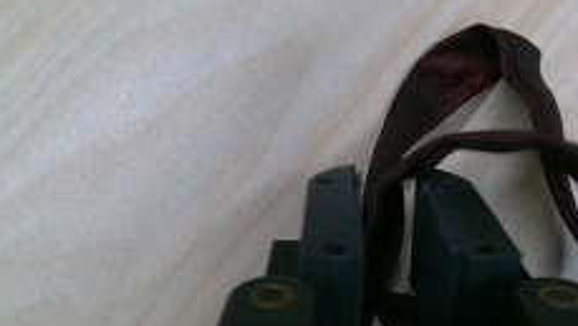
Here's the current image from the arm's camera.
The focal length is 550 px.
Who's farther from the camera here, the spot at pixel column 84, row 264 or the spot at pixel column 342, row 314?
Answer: spot at pixel column 84, row 264
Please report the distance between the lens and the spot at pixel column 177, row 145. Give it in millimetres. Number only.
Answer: 120
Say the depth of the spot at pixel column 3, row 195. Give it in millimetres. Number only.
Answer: 122
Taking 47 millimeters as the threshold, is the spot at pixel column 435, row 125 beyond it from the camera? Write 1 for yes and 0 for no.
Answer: 1
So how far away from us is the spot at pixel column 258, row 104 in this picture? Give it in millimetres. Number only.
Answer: 119
